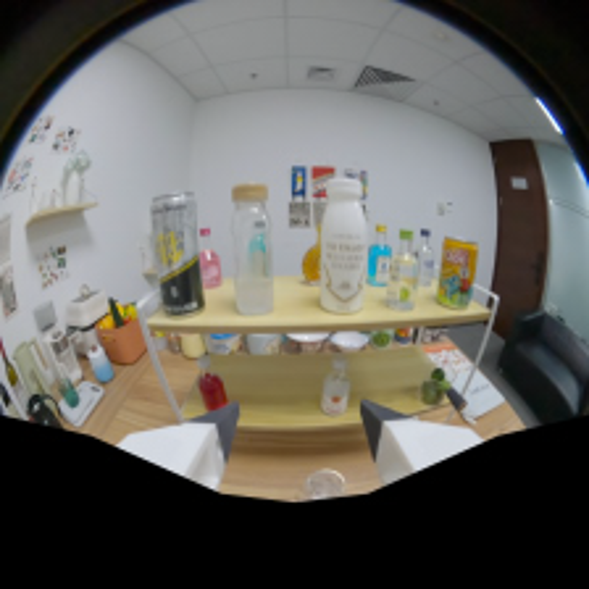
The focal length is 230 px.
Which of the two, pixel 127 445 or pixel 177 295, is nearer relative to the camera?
pixel 127 445

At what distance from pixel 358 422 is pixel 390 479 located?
10.25 inches

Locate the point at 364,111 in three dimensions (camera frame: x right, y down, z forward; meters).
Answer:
(0.670, -1.780, 1.584)

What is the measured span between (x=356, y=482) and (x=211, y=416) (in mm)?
392

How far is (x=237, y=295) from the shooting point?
25.6 cm

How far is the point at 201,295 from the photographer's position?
26.1cm

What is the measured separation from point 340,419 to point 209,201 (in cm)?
208.6

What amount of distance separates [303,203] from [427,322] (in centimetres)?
187.6

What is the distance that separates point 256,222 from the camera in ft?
0.739

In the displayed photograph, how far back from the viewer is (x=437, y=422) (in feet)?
1.370

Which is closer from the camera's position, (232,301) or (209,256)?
(232,301)

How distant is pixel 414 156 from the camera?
1728mm

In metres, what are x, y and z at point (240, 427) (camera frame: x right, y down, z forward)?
(-0.080, 0.195, 0.295)

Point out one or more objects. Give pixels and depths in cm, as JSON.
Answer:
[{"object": "yellow label", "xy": [172, 243], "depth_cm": 21.8}, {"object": "yellow carton", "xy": [456, 274], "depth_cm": 24.1}, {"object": "wooden counter", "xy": [132, 400], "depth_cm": 48.1}, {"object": "tan lid", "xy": [251, 193], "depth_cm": 21.8}, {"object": "orange pot", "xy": [122, 340], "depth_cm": 59.1}, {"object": "small red container", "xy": [211, 390], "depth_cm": 29.5}]

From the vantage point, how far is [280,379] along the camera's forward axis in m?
0.399

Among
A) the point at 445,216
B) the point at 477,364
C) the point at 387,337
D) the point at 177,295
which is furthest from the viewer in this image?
the point at 445,216

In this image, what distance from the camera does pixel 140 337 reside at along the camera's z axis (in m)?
0.682

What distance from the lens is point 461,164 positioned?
170.5 cm
